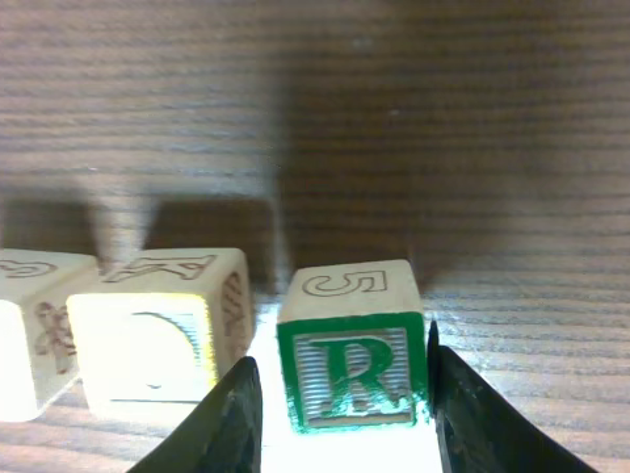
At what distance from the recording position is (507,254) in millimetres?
105

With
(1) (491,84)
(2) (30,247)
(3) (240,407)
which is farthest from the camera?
(2) (30,247)

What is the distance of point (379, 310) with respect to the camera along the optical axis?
8.3cm

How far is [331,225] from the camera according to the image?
0.108m

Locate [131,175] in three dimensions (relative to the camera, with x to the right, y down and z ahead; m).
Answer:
(-0.046, -0.015, 0.109)

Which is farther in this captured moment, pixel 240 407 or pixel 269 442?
pixel 269 442

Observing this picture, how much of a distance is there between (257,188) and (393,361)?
5.3cm

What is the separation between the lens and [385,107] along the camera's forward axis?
0.098 m

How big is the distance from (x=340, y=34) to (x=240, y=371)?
2.96 inches

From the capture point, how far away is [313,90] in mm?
99

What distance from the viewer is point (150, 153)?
4.22 inches

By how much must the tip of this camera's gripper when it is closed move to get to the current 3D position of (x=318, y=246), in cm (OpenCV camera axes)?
(-0.4, -3.2, 1.5)

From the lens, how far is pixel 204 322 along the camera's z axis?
85mm

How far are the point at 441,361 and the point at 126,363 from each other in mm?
64

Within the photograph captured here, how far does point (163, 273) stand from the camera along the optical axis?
97mm

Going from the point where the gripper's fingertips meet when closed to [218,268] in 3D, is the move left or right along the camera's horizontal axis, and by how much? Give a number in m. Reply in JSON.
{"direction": "left", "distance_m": 0.026}

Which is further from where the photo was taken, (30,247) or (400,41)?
(30,247)

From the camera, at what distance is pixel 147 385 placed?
0.089m

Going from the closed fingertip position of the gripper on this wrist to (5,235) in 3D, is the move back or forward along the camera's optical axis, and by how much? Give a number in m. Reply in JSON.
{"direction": "forward", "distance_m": 0.023}

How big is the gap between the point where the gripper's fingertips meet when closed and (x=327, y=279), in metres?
0.025

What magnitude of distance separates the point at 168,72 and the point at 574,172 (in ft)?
0.325

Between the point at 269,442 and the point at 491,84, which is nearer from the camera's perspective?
the point at 491,84

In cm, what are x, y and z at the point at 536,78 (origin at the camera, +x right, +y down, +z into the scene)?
(5.0, -3.6, 9.3)

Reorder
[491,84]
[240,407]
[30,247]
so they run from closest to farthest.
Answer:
1. [240,407]
2. [491,84]
3. [30,247]

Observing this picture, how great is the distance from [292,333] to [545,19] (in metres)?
0.086

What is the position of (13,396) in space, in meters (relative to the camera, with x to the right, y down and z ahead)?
(-0.064, 0.034, 0.094)

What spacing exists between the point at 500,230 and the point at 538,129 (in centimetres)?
2.5
